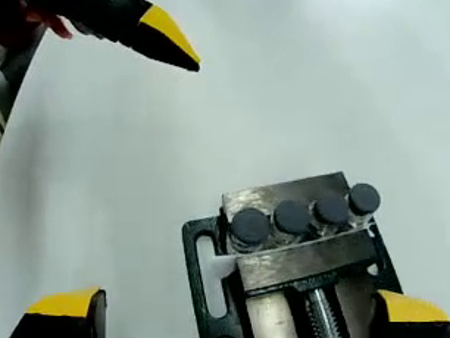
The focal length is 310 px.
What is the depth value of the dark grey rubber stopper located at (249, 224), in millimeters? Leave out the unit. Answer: 150
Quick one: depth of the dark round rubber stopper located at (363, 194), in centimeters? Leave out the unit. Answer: 15.9
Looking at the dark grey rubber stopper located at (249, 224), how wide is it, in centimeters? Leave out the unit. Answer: 1.8
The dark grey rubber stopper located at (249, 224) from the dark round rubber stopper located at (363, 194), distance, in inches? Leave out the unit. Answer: 2.6
